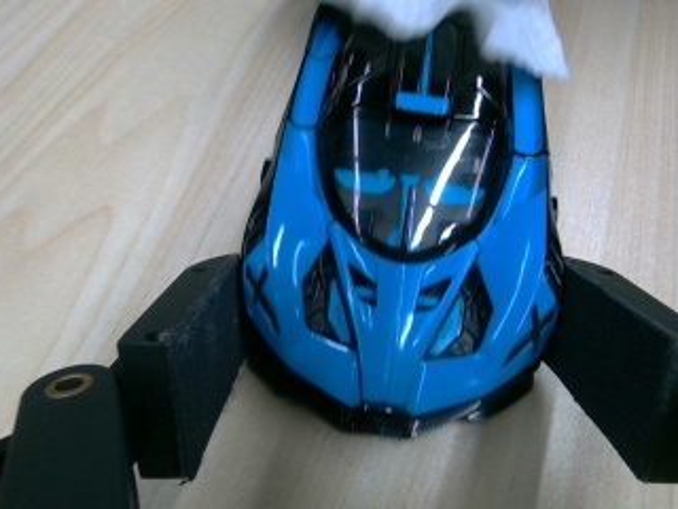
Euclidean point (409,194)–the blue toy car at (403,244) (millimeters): 9
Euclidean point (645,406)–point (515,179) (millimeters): 43
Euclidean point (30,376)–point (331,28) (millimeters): 103
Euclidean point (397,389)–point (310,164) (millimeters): 44
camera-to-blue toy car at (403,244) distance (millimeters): 81
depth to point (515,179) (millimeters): 84
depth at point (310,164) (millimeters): 87
